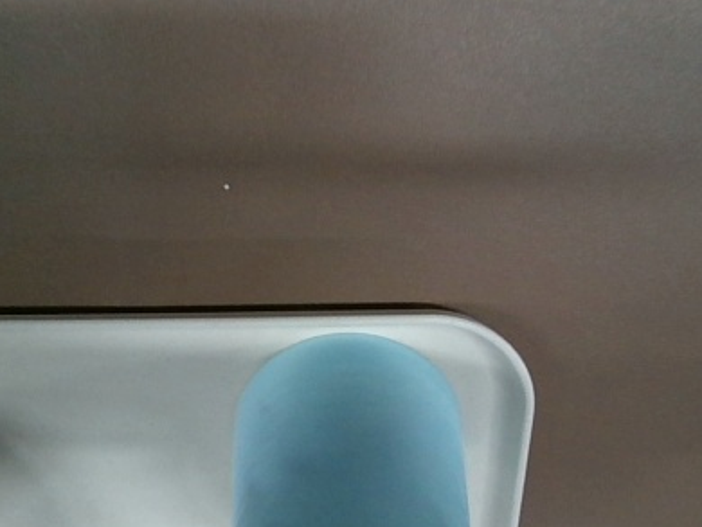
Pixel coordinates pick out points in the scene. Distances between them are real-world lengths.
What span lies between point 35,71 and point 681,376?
219 millimetres

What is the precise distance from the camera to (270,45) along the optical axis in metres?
0.191

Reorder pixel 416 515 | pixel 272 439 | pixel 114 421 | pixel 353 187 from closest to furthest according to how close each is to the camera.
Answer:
pixel 416 515, pixel 272 439, pixel 353 187, pixel 114 421

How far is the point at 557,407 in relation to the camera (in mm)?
234

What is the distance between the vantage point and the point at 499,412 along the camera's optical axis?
231 mm

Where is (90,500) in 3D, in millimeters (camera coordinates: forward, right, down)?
(235, -91, 83)

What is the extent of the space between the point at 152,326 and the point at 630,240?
0.490ft

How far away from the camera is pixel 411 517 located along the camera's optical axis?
0.151 metres

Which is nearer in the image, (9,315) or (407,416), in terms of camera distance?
(407,416)

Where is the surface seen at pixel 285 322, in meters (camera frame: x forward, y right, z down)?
(0.216, -0.020, 0.019)

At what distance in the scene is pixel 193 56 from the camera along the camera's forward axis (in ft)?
0.627

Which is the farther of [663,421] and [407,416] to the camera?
[663,421]

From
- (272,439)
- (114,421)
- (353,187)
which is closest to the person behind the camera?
(272,439)

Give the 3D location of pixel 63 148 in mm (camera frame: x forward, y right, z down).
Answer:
(197, -81, -32)

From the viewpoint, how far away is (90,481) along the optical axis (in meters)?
0.233

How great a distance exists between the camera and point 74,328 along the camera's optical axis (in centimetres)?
21.4

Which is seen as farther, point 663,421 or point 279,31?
point 663,421

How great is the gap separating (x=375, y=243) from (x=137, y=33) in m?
0.087

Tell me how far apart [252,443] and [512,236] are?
98 millimetres

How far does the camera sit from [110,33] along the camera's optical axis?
188mm

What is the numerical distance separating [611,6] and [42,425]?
0.698 feet

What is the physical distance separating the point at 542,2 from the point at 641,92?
0.038 metres

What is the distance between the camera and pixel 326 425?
0.176 metres
